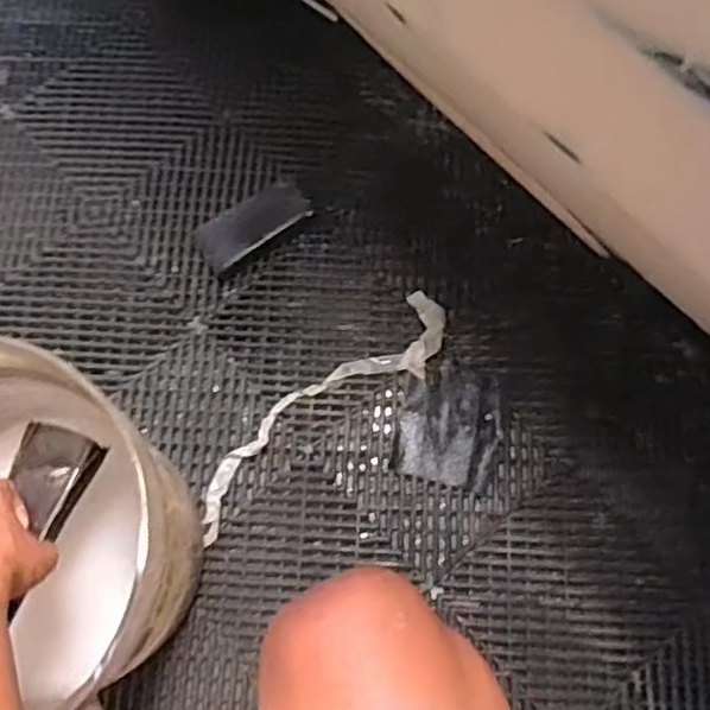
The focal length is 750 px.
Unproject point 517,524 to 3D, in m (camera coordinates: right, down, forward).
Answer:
(0.177, 0.185, 0.824)

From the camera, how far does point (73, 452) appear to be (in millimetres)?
695

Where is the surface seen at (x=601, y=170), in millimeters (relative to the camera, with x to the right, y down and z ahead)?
(175, -131, 536)

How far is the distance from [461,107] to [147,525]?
42.8 cm

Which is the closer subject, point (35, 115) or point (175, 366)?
point (175, 366)

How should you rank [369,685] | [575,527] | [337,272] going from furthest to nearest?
[337,272], [575,527], [369,685]

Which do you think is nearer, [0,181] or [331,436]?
[331,436]

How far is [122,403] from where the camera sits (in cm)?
87.5

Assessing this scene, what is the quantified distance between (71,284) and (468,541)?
0.56m

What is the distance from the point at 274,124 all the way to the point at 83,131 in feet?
0.81

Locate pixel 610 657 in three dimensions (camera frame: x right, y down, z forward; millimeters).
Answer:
(266, 314, 784)

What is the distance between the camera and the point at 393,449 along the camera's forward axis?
848 mm

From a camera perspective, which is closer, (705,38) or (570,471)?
(705,38)

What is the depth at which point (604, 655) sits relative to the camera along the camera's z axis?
0.79 meters

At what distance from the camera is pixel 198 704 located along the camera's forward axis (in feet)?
2.56

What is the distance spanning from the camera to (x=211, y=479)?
0.84m

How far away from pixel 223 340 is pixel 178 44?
41.3 centimetres

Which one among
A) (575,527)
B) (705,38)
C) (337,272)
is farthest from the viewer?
(337,272)

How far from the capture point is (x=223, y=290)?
0.91m

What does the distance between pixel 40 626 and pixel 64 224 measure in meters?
0.49

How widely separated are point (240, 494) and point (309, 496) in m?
0.08

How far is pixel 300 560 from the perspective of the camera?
0.82m

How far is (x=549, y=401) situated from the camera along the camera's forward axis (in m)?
0.87
